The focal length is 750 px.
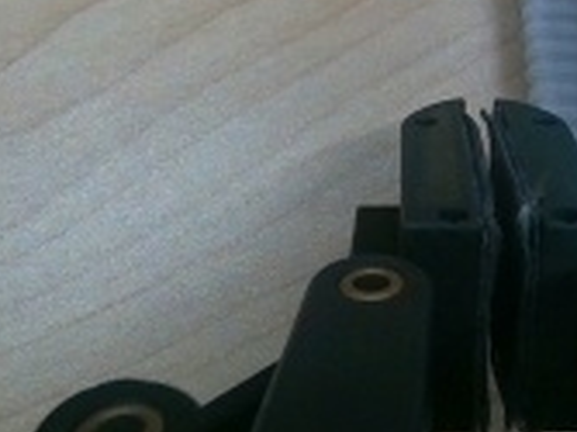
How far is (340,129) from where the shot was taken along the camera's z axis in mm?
116

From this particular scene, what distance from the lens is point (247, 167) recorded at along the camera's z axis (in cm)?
11.6

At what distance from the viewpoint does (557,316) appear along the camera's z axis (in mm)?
73

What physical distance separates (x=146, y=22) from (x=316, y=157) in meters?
0.036

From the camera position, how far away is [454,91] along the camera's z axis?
0.116 m

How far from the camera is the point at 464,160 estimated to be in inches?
3.31

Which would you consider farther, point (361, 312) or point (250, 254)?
point (250, 254)

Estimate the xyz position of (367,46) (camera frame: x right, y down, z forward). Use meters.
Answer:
(0.013, -0.027, 0.120)

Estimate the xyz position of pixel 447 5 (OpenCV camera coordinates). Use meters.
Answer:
(0.027, -0.035, 0.121)

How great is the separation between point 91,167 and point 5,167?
0.041 ft

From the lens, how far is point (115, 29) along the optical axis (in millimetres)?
124

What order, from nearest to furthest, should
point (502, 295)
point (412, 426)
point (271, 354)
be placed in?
point (412, 426) < point (502, 295) < point (271, 354)

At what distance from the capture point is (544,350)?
74mm

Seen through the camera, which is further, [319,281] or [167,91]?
[167,91]

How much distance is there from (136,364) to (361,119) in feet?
0.156

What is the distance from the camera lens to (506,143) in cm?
8.6

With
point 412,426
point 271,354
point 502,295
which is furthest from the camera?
point 271,354

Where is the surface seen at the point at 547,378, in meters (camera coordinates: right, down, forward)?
(0.026, 0.016, 0.074)

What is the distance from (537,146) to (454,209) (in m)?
0.016

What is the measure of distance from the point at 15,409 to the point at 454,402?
0.205 feet

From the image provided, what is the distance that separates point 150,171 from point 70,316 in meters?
0.023

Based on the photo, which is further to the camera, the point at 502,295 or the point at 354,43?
the point at 354,43

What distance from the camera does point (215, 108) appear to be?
0.390 ft
